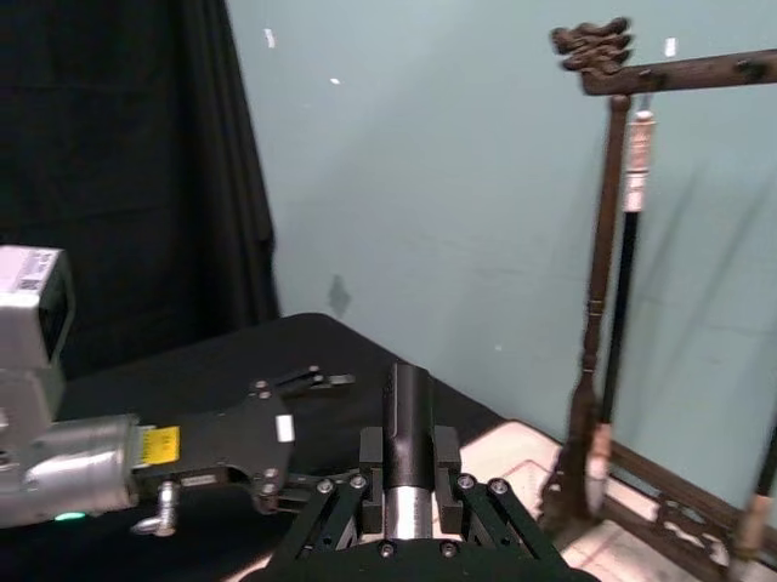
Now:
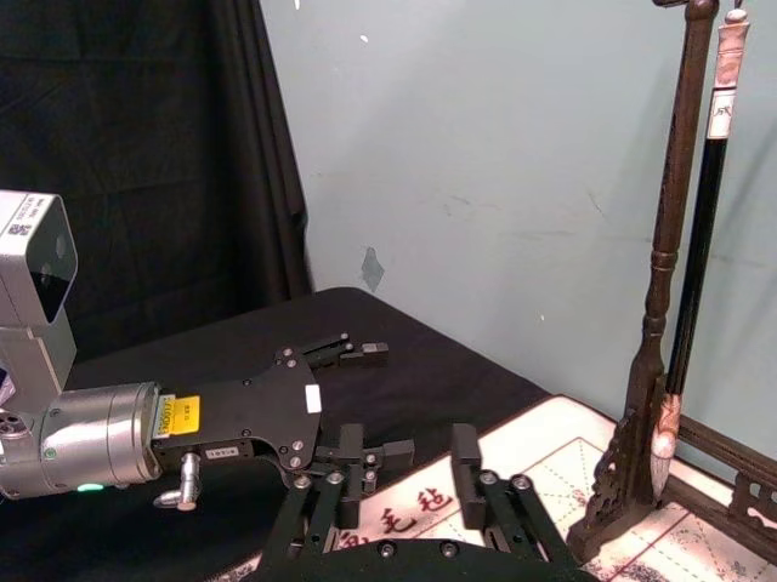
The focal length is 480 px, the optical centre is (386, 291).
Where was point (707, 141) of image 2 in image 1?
[624, 212]
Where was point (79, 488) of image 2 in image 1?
[58, 517]
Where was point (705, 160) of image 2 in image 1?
[625, 227]
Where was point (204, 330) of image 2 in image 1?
[171, 355]
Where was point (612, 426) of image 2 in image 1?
[557, 449]
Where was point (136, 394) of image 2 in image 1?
[118, 426]
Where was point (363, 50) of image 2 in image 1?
[333, 90]
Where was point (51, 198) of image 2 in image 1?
[57, 252]
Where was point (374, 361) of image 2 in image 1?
[341, 391]
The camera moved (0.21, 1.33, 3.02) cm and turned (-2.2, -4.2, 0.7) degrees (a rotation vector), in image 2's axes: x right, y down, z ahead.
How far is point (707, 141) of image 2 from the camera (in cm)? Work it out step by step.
Same point in image 1: (624, 212)
Lens distortion: small
Without the rotation = (624, 212) rotated by (2.2, 4.2, -0.7) degrees = (670, 186)
Disparity in y = 186 - 141 = 45 px
Pixels from centre = 186 - 291 = -105 px
Depth = (focal length × move down - pixels from centre × move ahead) / disparity = (480 × 1.33 - (-105) × 3.02) / 45 = (638.4 - (-317.1)) / 45 = 955.5 / 45 = 21.2 cm
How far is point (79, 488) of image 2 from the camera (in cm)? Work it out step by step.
Same point in image 1: (58, 517)
Lens distortion: small
Without the rotation = (58, 517) rotated by (2.2, 4.2, -0.7) degrees = (115, 489)
Disparity in x = 115 - 79 = 36 px
Pixels from centre = 115 - 386 = -271 px
Depth = (focal length × move right - pixels from centre × move ahead) / disparity = (480 × 0.21 - (-271) × 3.02) / 36 = (100.8 - (-818.42)) / 36 = 919.22 / 36 = 25.5 cm
